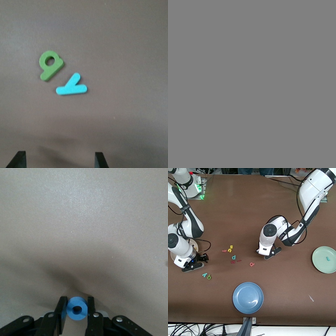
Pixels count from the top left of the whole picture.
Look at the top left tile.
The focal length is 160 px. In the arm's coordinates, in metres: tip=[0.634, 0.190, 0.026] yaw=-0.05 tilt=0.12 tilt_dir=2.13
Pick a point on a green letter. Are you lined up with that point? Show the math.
Green letter: pixel (50, 65)
Where the gripper would land: (64, 149)
Gap right in the picture ≈ -0.015 m
Gap up in the picture ≈ 0.101 m
Picture right, in the arm's axes = (cos(yaw), sin(yaw)) = (cos(-0.05), sin(-0.05)) = (0.999, -0.050)
Picture up, in the arm's axes = (-sin(yaw), cos(yaw)) = (0.050, 0.999)
Move = gap right × picture right + gap up × picture up = -0.015 × (0.999, -0.050) + 0.101 × (0.050, 0.999) = (-0.010, 0.102) m
Target = tip + move = (0.634, 0.190) + (-0.010, 0.102) = (0.624, 0.292) m
Length of the move = √((-0.010)² + 0.102²) = 0.102 m
Lined up (within 0.02 m)? 0.102 ≥ 0.02, so no
